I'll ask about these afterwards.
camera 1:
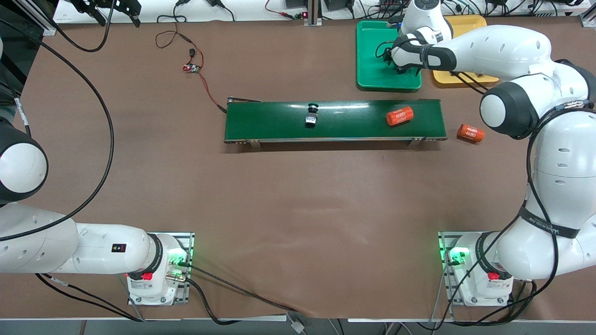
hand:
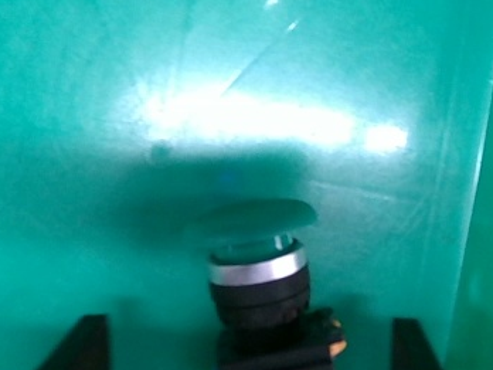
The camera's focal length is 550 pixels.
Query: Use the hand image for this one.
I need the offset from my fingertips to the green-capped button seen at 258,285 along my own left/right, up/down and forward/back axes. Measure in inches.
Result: right by 0.1, then up by 0.8, then back by 0.5
